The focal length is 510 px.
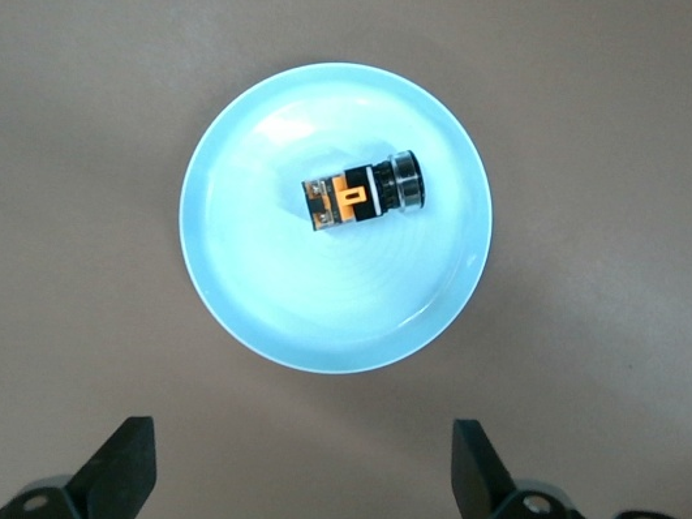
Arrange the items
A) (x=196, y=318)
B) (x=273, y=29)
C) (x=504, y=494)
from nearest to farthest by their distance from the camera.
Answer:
(x=504, y=494), (x=273, y=29), (x=196, y=318)

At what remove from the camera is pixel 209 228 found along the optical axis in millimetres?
308

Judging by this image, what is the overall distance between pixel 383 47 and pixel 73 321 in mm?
263

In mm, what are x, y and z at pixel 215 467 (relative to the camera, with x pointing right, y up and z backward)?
(-90, -144, -348)

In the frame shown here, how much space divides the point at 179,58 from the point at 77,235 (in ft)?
0.420

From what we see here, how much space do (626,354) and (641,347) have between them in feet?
0.036

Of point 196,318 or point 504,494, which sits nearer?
point 504,494

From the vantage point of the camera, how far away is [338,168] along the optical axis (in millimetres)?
309

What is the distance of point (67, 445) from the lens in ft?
1.119

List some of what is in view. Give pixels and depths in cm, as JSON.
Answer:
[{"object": "blue plate", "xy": [254, 304], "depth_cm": 32.0}]

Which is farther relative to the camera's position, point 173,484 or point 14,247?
point 173,484

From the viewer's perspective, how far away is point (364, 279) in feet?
1.056

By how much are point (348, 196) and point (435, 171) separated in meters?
0.063

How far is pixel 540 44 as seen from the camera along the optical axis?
0.304 m

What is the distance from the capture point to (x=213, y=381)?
33.6cm

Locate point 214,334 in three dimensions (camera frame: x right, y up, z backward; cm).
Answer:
(-8.7, -4.9, -33.0)

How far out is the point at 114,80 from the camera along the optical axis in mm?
299

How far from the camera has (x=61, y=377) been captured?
332 mm
